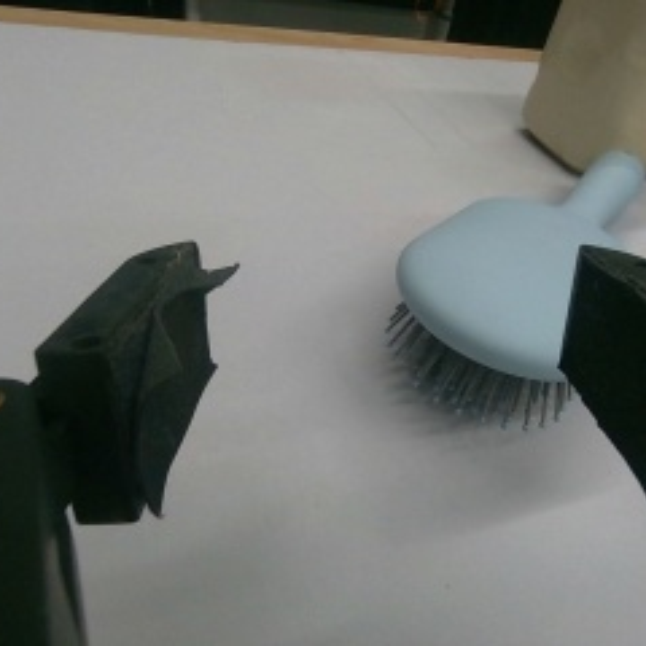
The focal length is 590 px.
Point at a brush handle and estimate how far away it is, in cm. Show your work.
Location: (612, 178)
Endpoints: (585, 172), (629, 203)
Size in pixels = sqrt((629 - 585)**2 + (203 - 172)**2) = 54 px
Real size ~ 2.6 cm
Distance = focal length * real size / size in pixels = 590 * 2.6 / 54 = 28.4 cm
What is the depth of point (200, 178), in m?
0.27
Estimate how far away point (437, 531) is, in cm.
16.0
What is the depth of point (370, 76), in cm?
41.1
